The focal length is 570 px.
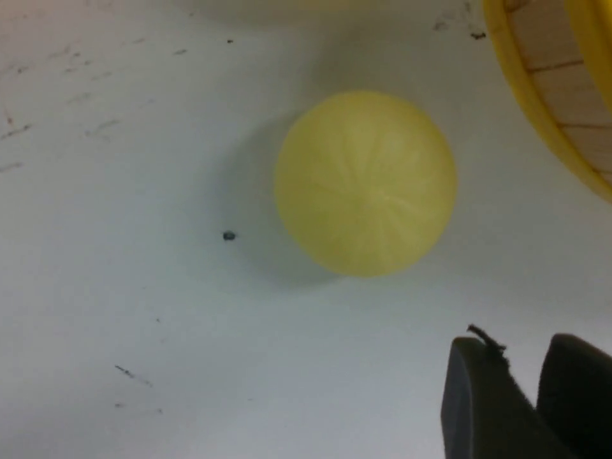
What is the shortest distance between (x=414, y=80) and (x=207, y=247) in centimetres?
8.7

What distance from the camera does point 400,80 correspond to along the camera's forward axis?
7.32 inches

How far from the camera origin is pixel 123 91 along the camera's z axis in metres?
0.184

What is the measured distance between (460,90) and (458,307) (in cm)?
7.3

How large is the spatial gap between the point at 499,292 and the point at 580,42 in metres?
0.091

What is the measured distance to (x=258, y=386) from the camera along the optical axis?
203 mm

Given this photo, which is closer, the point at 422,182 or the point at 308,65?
the point at 422,182

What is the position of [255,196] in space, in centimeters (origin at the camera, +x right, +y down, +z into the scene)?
(-1.7, -1.1, 19.1)

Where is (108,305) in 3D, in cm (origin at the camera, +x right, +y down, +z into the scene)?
(-6.8, 2.6, 19.6)

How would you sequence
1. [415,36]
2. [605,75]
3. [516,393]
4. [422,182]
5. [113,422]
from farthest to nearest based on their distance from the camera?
[113,422] > [415,36] > [422,182] > [605,75] > [516,393]

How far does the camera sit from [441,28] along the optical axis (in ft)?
0.603

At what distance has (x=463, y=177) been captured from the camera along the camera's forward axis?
19.2cm

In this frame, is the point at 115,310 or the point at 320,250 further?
the point at 115,310

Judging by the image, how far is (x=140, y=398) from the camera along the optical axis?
203mm

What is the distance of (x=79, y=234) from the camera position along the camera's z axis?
192mm

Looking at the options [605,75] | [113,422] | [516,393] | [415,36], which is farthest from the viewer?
[113,422]

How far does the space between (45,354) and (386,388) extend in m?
0.120

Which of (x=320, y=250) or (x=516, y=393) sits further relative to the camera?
(x=320, y=250)

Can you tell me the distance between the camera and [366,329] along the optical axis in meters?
0.200

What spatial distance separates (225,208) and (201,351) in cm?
5.1

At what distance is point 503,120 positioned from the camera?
189 millimetres

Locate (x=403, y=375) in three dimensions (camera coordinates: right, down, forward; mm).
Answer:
(34, 52, 203)

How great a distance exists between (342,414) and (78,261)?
0.106 meters
